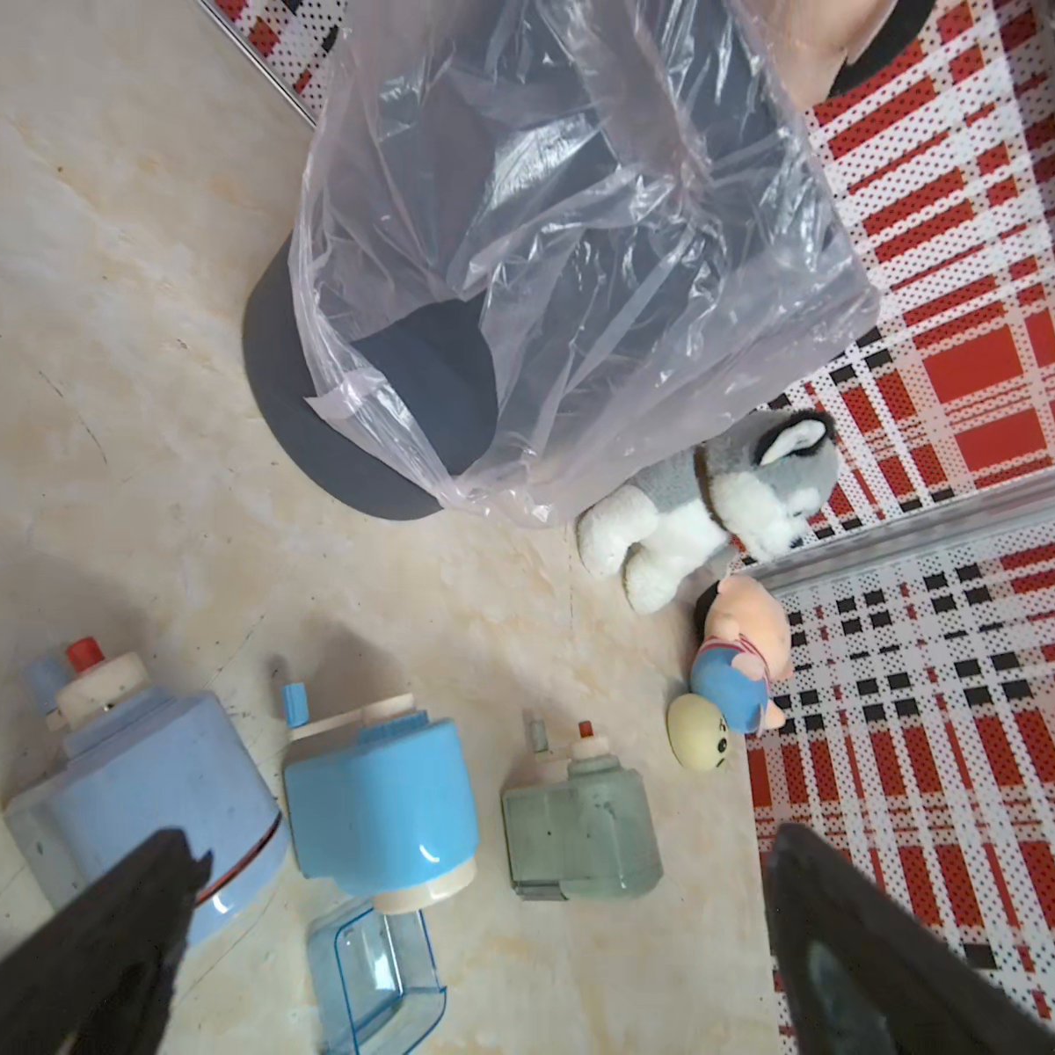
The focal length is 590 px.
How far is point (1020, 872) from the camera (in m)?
0.565
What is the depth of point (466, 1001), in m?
0.330
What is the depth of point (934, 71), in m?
0.443
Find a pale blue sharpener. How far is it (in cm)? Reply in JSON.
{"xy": [382, 811], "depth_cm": 25.0}
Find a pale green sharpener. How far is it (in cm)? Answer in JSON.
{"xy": [576, 825], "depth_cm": 35.3}
